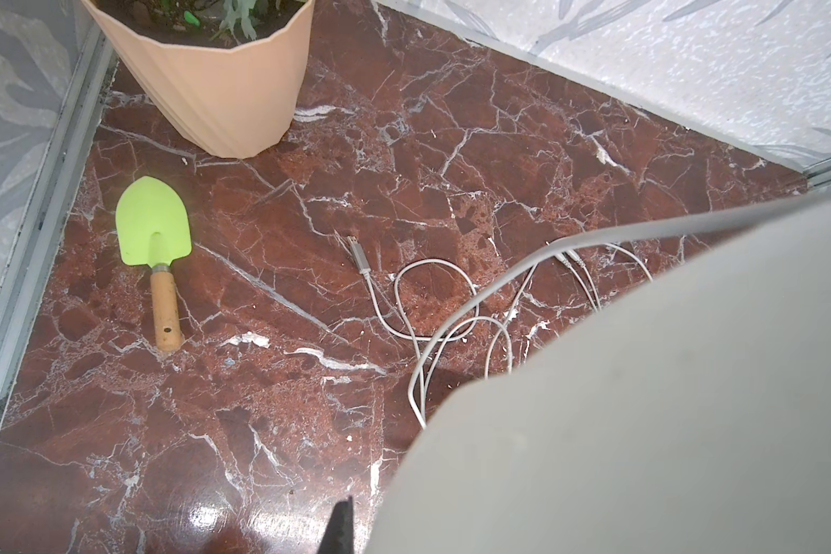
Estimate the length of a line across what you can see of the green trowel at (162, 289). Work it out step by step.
Real size ≈ 19.5 cm
Opposite edges: (144, 177), (172, 351)
Size in pixels = √((172 − 144)² + (351 − 177)²) = 176 px
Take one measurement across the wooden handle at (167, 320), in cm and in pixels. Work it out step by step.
Real size ≈ 8.4 cm
Opposite edges: (163, 271), (170, 352)
Size in pixels = √((170 − 163)² + (352 − 271)²) = 81 px
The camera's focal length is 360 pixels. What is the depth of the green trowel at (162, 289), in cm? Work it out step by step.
Distance = focal length × real size / size in pixels = 360 × 19.5 / 176 = 39.9 cm
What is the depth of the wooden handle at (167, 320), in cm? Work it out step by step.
Distance = focal length × real size / size in pixels = 360 × 8.4 / 81 = 37.3 cm
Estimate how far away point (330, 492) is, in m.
0.420
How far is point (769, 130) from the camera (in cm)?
62.9
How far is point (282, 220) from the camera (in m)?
0.445
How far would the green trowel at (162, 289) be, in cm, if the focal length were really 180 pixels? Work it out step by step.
Distance = focal length × real size / size in pixels = 180 × 19.5 / 176 = 19.9 cm
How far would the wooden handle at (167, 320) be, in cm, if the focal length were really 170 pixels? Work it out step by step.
Distance = focal length × real size / size in pixels = 170 × 8.4 / 81 = 17.6 cm
